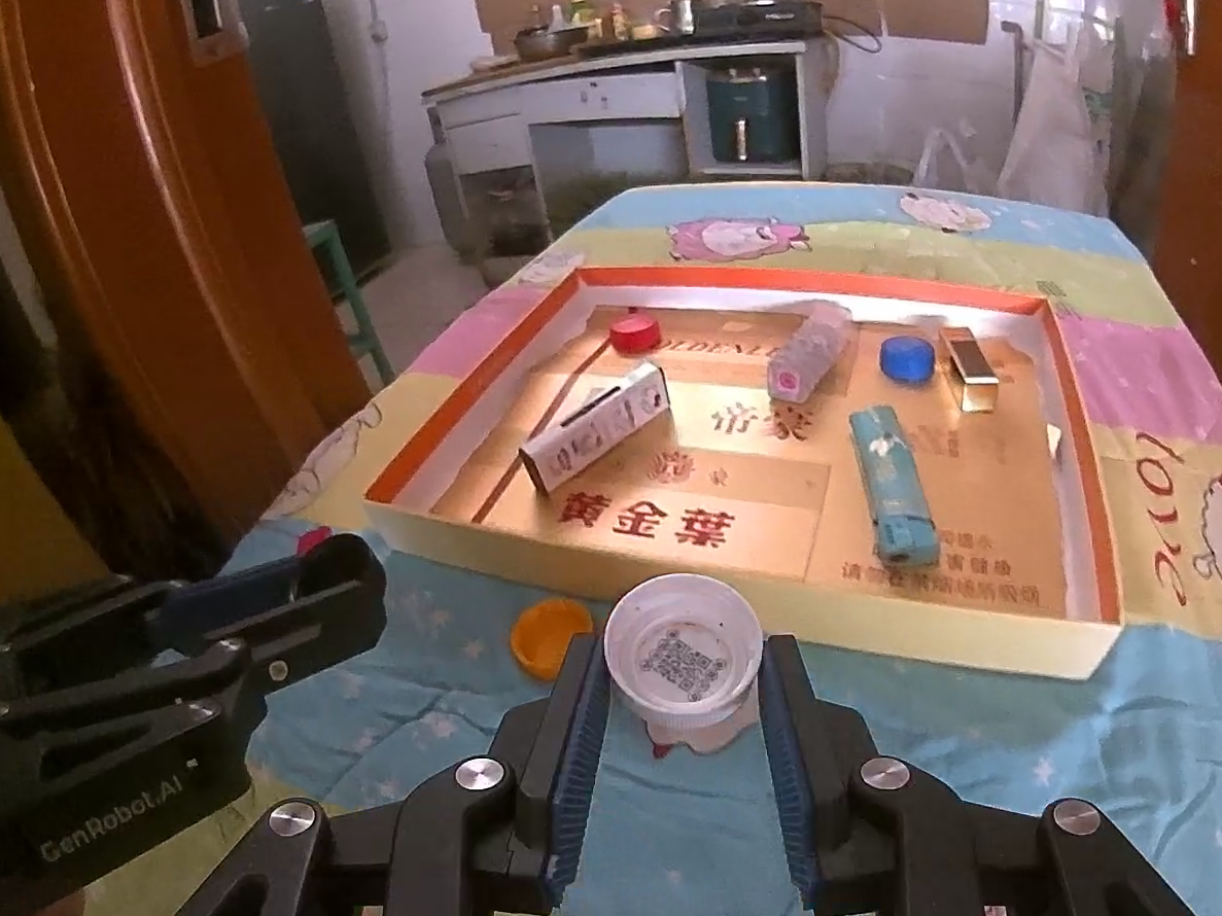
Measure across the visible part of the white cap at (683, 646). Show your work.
Physical span ≈ 3.1 cm
Edge pixels: (648, 581), (723, 720)
Apparent span = √((723 − 648)² + (720 − 581)²) = 158 px
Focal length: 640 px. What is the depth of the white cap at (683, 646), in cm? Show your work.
Depth = focal length × physical span / apparent span = 640 × 3.1 / 158 = 12.6 cm
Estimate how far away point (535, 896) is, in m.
0.062
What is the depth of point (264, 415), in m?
0.309
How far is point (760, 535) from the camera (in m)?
0.252
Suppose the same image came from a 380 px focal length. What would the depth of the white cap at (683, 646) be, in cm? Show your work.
Depth = focal length × physical span / apparent span = 380 × 3.1 / 158 = 7.5 cm
